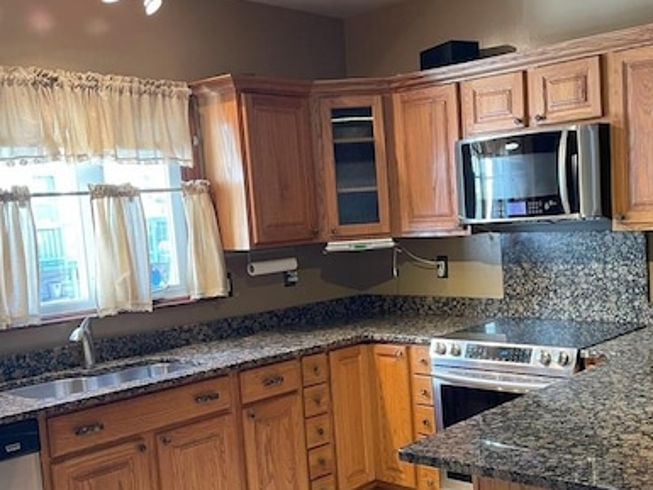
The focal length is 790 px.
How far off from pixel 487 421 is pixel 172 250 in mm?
2262

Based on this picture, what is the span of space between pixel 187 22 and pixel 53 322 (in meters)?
1.62

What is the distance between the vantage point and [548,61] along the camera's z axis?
3495mm

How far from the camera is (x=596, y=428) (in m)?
2.03

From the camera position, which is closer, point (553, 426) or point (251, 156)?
point (553, 426)

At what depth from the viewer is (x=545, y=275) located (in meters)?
3.92

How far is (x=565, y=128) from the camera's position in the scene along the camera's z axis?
11.0 feet

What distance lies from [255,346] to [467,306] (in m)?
1.21

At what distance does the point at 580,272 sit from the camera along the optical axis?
12.4ft

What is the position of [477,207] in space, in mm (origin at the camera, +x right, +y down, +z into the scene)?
(711, -175, 3712)

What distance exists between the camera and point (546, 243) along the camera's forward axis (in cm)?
390

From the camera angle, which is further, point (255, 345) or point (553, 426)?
point (255, 345)

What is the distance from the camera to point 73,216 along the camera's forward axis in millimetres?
3700

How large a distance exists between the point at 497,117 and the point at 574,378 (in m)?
1.52

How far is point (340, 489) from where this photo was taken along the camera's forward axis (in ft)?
12.8

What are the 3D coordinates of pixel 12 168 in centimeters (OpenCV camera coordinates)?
(-131, -31, 351)

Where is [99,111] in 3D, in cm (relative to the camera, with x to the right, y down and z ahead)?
(-100, -59, 370)

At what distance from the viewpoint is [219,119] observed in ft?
13.1

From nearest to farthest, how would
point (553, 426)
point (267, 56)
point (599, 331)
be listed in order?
1. point (553, 426)
2. point (599, 331)
3. point (267, 56)

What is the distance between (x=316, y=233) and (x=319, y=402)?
2.96 ft

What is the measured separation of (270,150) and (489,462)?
8.10ft

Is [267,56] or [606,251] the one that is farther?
[267,56]

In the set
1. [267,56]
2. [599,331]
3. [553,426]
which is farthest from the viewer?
[267,56]
